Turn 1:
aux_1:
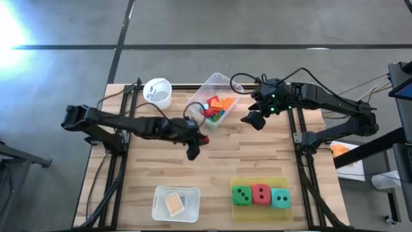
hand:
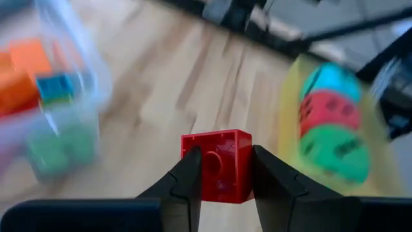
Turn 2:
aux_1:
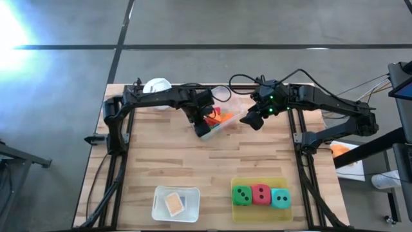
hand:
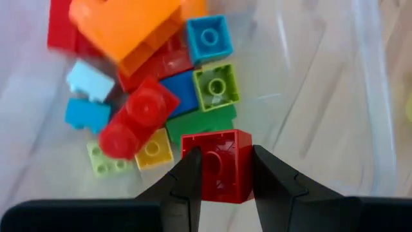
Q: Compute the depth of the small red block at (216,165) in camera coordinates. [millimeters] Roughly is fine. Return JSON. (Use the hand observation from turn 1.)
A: {"estimate_mm": 94}
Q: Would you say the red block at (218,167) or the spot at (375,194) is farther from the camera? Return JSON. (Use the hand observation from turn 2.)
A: {"estimate": "spot at (375,194)"}
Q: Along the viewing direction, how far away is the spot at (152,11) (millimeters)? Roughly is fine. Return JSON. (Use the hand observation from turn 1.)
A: {"estimate_mm": 486}
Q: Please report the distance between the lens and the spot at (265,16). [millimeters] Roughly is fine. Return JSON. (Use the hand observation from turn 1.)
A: {"estimate_mm": 589}
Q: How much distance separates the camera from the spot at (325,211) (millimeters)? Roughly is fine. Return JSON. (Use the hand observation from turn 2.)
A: {"estimate_mm": 45}
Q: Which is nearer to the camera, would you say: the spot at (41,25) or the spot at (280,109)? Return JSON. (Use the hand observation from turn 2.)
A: {"estimate": "spot at (41,25)"}
